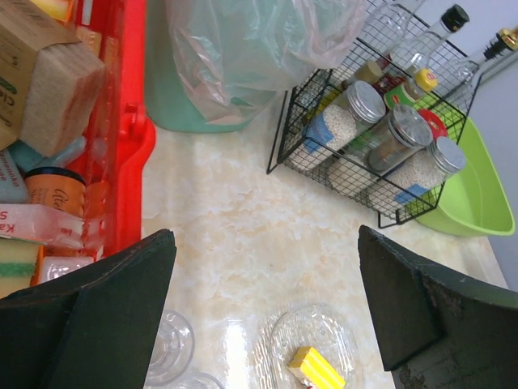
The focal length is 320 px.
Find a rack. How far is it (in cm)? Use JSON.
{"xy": [353, 177], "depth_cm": 48.7}
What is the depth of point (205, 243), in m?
0.42
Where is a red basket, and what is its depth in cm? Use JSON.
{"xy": [119, 135], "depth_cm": 17.0}
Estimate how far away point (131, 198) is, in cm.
15.5
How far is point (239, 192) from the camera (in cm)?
48.2
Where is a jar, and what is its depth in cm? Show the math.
Location: (403, 133)
Endpoints: (367, 154), (421, 118)
Apparent span = √((421 − 367)² + (154 − 118)²) = 65 px
Actual span ≈ 8.7 cm
Distance = focal length × actual span ÷ apparent span = 320 × 8.7 ÷ 65 = 42.8 cm
